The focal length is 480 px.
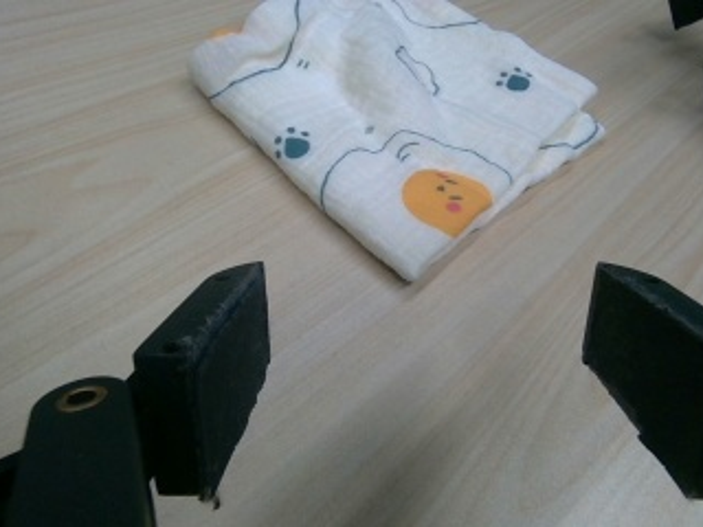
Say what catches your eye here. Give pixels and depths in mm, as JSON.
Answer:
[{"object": "cloth", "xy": [394, 121], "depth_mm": 192}]

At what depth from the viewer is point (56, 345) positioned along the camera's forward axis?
0.466 feet

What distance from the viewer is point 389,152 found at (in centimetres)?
18.5

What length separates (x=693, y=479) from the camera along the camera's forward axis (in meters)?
0.07

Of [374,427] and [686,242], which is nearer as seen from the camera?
[374,427]

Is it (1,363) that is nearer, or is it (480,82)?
(1,363)

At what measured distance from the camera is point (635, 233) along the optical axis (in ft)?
0.61

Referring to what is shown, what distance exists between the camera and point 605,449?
13.4 centimetres

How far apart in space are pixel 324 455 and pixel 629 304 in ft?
0.28

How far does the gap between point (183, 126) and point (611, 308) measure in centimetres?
17.9

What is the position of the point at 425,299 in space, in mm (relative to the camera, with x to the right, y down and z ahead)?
(25, 12, 160)

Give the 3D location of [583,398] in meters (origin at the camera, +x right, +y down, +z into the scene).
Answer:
(0.072, 0.042, 0.143)

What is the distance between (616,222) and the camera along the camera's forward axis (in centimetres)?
19.0

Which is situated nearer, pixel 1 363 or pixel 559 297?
pixel 1 363

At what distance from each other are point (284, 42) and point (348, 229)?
0.329 ft

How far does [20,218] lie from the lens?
0.17 meters

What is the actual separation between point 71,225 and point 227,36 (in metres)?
0.10

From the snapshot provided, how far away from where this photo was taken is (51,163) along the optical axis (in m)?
0.18
